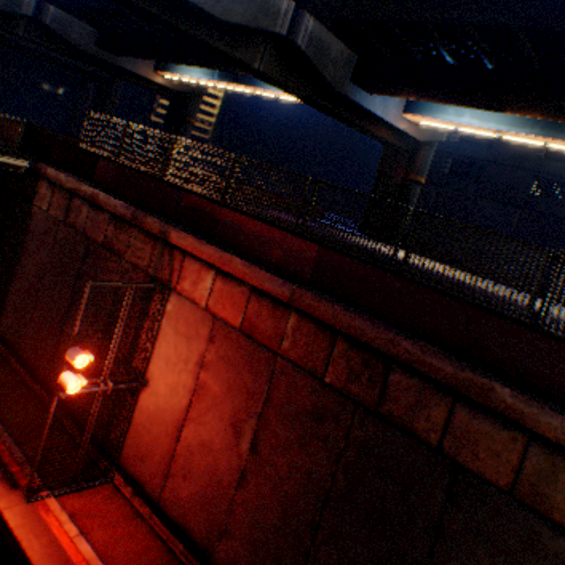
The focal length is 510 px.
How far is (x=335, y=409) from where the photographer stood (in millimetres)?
9637

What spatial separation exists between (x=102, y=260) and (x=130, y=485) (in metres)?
5.93

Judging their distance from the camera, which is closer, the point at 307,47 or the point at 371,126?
the point at 307,47

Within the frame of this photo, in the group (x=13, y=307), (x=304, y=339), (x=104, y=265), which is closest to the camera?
(x=304, y=339)

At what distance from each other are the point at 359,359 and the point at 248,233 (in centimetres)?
403

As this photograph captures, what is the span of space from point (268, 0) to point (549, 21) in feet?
34.2

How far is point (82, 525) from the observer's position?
39.2ft

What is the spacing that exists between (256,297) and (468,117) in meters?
19.8

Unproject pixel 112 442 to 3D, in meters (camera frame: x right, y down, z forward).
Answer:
(-4.26, 3.96, 14.14)

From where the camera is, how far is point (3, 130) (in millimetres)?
20910

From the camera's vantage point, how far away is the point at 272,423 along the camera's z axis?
10626mm

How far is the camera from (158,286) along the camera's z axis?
497 inches

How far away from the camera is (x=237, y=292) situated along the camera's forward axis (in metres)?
11.4

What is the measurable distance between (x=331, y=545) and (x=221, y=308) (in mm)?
5077

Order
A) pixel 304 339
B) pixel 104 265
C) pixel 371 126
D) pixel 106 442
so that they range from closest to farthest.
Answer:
pixel 304 339 < pixel 106 442 < pixel 104 265 < pixel 371 126

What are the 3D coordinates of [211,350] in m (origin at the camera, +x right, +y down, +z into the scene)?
(-1.53, 1.43, 11.90)

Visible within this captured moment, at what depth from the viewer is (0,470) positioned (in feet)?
42.2

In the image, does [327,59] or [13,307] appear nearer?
[13,307]

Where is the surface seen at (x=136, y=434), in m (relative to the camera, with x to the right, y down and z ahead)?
(-3.50, 3.61, 13.48)

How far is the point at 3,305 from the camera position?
1899cm

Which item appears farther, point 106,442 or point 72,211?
point 72,211

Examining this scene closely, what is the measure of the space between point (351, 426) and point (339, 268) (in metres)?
2.86

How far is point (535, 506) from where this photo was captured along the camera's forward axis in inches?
287
